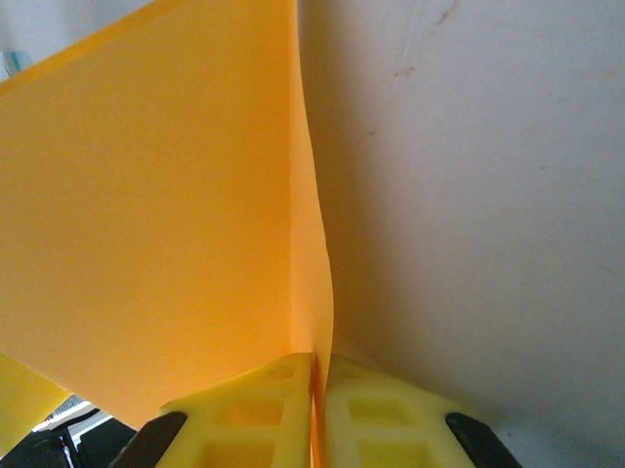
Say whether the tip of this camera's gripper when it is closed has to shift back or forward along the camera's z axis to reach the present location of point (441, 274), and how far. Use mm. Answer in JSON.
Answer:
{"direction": "back", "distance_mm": 26}

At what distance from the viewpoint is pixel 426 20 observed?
0.06 m

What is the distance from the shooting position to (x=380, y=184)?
0.237 ft

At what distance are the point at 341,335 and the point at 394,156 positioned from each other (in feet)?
0.16

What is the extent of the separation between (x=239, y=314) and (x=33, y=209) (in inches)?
2.27

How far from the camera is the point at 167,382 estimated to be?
109 mm

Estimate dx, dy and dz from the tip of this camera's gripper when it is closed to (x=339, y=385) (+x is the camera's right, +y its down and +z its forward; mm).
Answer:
(4, -4, -20)

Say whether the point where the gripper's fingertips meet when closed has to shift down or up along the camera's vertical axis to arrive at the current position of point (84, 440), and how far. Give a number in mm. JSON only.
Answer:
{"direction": "down", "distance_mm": 175}

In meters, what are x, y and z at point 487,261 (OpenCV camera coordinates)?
(0.028, 0.004, 0.060)

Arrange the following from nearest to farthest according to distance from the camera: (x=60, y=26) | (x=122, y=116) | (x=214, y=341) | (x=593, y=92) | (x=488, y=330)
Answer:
(x=593, y=92) < (x=488, y=330) < (x=122, y=116) < (x=214, y=341) < (x=60, y=26)

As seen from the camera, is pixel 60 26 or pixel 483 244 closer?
pixel 483 244

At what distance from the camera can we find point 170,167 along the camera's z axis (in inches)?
3.58

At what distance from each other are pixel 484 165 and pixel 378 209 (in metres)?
0.02

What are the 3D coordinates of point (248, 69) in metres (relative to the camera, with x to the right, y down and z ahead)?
(-0.013, -0.036, 0.083)

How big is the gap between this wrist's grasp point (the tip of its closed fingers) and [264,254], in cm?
3.2

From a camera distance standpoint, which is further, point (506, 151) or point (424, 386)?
point (424, 386)

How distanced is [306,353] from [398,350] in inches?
0.84

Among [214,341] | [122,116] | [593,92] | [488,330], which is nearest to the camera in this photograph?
[593,92]

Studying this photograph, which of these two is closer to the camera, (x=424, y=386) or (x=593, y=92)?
(x=593, y=92)

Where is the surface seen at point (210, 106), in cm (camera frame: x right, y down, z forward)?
(-2.2, -2.9, 8.6)

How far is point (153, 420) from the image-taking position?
62 mm

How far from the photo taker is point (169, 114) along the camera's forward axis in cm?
8.6

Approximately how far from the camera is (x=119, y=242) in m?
0.10

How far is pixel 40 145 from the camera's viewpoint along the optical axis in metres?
0.09

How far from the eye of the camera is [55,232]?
9.6cm

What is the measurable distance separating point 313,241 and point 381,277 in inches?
0.69

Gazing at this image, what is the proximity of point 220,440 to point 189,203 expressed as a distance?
0.06m
